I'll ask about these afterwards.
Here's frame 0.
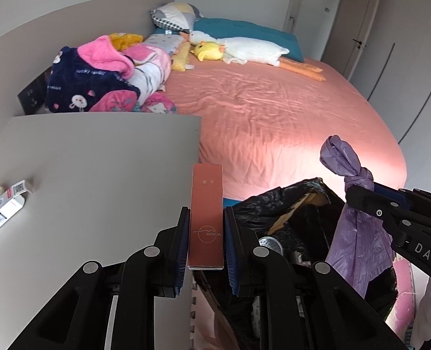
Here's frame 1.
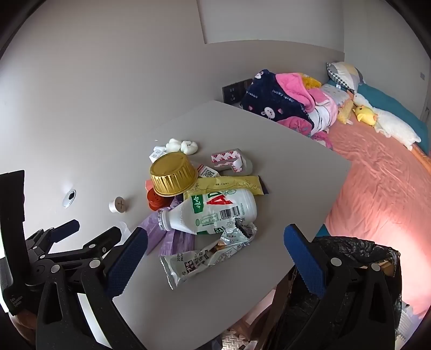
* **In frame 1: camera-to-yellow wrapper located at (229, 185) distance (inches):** 10
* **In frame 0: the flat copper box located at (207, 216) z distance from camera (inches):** 4
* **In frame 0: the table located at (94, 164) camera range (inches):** 10
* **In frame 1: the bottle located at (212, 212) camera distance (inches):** 9
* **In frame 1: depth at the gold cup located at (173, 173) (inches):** 9
